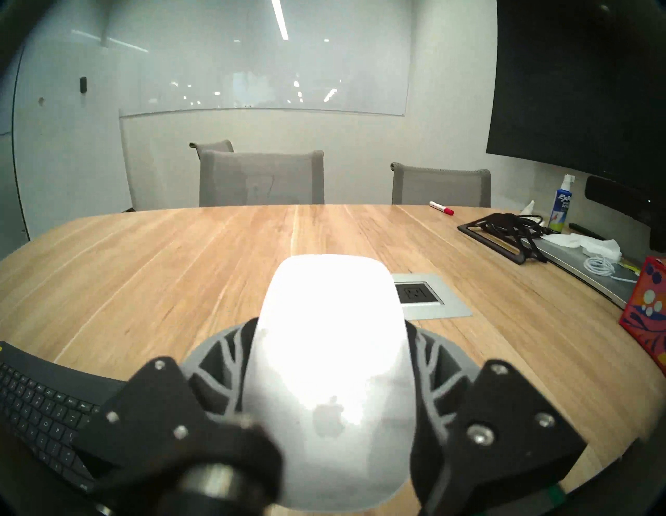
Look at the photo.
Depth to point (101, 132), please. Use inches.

69.0in

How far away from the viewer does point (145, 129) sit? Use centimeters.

216.7cm

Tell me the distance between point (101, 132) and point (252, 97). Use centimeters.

135.7cm

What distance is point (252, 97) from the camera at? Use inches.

85.2in

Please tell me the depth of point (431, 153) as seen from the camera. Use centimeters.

191.1cm

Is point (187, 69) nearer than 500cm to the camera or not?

yes

